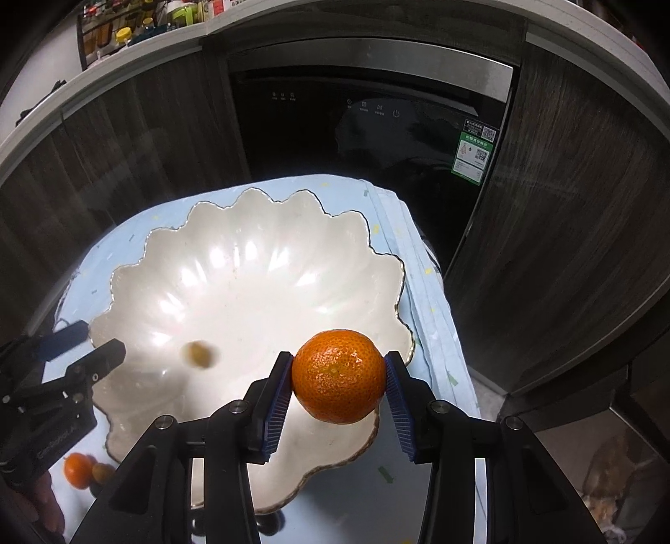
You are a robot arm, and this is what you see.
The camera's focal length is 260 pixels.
The distance between the lens and pixel [287, 106] is 39.9 centimeters.
For pixel [537, 210] versus pixel [240, 393], closer to the camera is pixel [240, 393].
Looking through the camera, pixel [343, 93] is about 31.1 centimeters away.
The depth of pixel [231, 347] is 21.3 centimeters.
The distance of pixel [343, 93] from pixel [240, 393] is about 41.9 centimeters.
